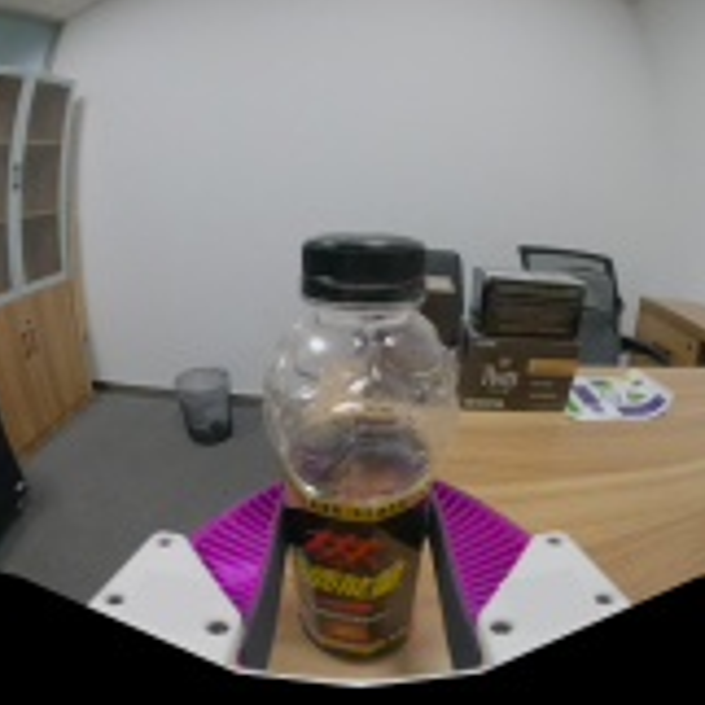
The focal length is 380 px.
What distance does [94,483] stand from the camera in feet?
4.104

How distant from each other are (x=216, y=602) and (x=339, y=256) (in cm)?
8.9

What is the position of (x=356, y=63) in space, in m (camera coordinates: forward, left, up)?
(1.310, -0.011, 1.252)

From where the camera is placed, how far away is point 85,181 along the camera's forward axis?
1.554 meters

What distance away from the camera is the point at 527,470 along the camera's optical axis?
0.343m

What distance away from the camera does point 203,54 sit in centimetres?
130.7

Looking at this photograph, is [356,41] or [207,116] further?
[207,116]

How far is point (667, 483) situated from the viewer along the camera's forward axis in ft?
0.924

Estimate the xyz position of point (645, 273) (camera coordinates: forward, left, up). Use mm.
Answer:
(1499, -1506, 392)

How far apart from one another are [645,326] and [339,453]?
5.380 ft

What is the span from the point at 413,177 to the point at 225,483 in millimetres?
1465

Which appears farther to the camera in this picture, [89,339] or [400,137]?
[89,339]

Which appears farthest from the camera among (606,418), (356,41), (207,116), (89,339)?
(89,339)

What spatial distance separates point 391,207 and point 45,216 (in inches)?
71.61

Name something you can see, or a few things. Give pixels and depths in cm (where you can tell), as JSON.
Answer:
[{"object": "monitor", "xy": [527, 317], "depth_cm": 41.8}, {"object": "wooden desk", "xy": [659, 479], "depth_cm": 29.3}, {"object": "clear bottle", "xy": [356, 431]}]

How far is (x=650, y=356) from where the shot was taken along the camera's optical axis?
42.10 inches

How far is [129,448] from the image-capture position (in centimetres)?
151.6

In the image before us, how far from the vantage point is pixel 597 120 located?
4.200 feet
